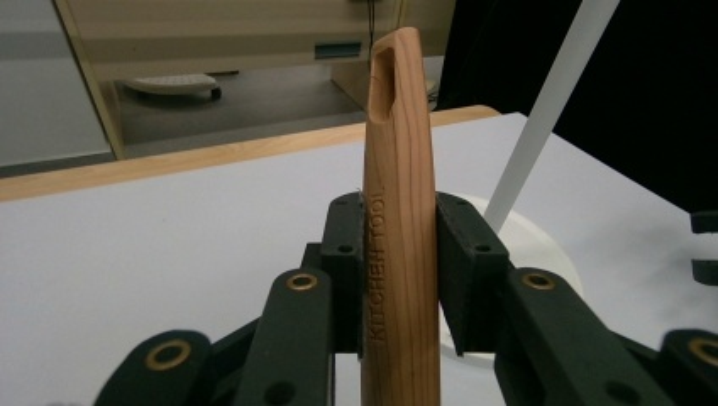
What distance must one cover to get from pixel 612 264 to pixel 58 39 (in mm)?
1488

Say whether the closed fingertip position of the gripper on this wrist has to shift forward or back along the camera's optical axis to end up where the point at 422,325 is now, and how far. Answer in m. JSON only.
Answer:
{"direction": "back", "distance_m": 0.024}

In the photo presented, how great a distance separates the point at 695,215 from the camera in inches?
15.77

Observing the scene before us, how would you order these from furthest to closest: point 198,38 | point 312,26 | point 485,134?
point 312,26 → point 198,38 → point 485,134

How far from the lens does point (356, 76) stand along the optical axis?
200.8 centimetres

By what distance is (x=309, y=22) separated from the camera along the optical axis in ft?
4.771

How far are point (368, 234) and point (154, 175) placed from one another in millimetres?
433

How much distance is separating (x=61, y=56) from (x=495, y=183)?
4.424 ft

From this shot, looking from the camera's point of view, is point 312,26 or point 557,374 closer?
point 557,374

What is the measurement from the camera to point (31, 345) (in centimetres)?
25.9

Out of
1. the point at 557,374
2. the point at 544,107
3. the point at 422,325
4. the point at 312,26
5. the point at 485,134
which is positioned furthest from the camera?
the point at 312,26

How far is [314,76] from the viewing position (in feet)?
7.501

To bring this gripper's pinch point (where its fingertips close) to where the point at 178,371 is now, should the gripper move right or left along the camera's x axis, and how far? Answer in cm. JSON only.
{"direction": "left", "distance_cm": 3.6}

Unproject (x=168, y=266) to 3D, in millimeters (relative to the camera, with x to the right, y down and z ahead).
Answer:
(-170, 56, 325)

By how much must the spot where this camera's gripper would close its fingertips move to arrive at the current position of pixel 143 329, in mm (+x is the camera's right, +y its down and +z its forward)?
(-174, 88, 164)

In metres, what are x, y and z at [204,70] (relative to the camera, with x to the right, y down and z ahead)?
(-0.587, -0.504, 1.383)

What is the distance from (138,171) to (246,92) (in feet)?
5.640

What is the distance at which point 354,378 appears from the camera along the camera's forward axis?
0.268 metres

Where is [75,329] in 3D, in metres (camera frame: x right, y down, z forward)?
(-0.212, 0.094, 0.272)

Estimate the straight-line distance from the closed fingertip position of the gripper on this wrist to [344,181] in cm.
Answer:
34.7

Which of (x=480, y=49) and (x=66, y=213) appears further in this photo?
(x=480, y=49)

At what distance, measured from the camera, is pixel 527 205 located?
460 millimetres

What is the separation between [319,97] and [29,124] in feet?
4.184

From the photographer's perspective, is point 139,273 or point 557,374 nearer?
point 557,374

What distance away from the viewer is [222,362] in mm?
64

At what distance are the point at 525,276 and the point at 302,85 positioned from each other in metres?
2.245

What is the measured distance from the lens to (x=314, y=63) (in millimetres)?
1575
